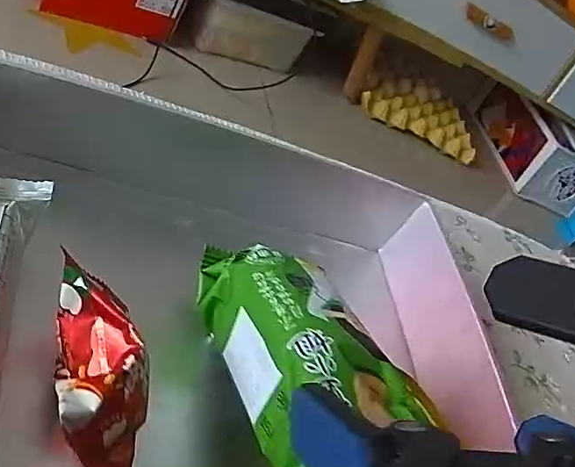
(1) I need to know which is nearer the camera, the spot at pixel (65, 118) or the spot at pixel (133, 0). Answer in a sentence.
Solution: Measured from the camera, the closer of the spot at pixel (65, 118) and the spot at pixel (133, 0) is the spot at pixel (65, 118).
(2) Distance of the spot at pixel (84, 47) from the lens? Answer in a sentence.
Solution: From the viewpoint of this photo, the spot at pixel (84, 47) is 37.1 inches away.
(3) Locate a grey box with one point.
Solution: (137, 165)
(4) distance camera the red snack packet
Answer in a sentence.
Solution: The camera's distance to the red snack packet comes out to 6.9 inches.
